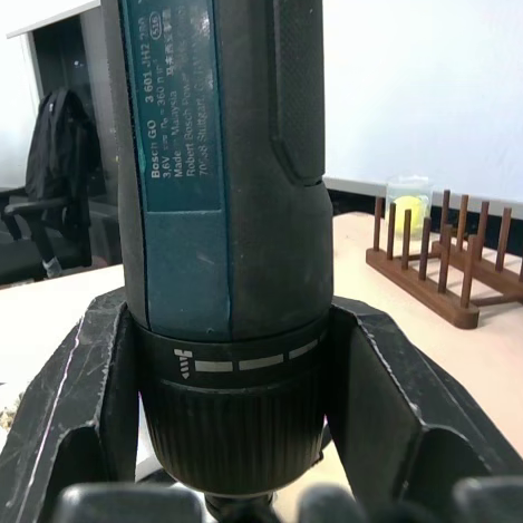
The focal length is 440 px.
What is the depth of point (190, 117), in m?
0.07
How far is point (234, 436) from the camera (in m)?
0.08
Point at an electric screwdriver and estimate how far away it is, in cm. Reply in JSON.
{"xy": [216, 66], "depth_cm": 6.3}
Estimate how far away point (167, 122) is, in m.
0.07
